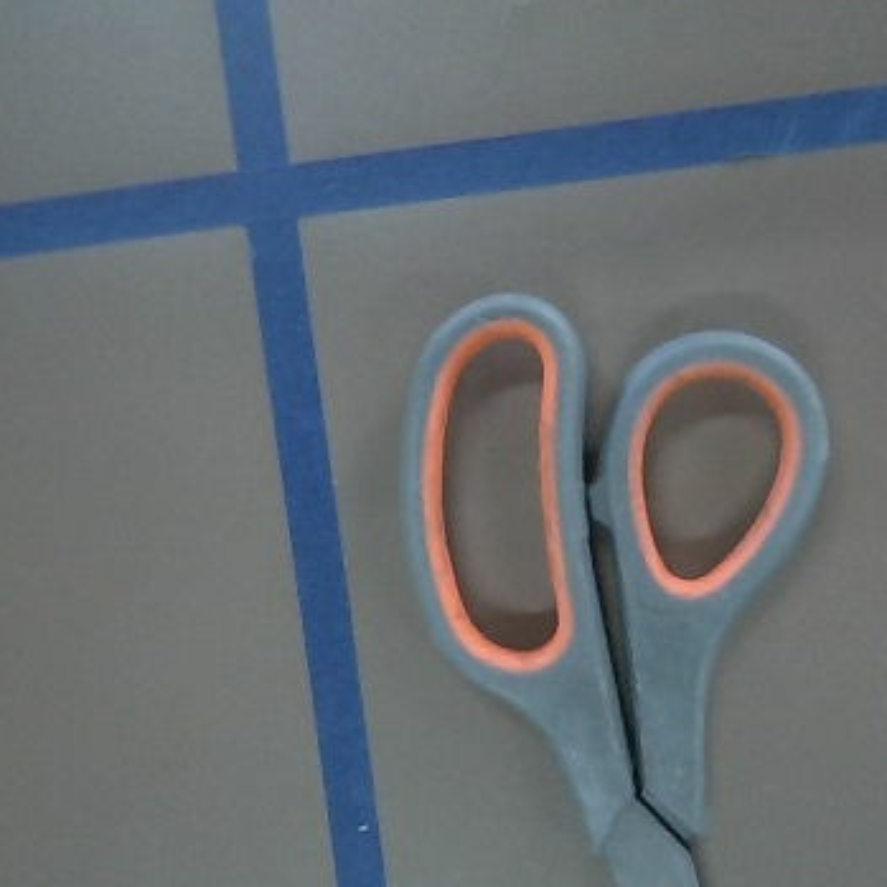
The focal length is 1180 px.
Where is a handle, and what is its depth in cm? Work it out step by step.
Pixel: (560, 679)
Opposite edges: (418, 585), (590, 565)
Span in the image = sqrt((590 - 418)^2 + (585 - 565)^2) = 173 px
True span ≈ 3.3 cm
Depth = focal length * true span / span in the image = 1180 * 3.3 / 173 = 22.5 cm
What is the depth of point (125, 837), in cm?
23.9
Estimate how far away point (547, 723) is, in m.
0.224
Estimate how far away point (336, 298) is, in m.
0.225
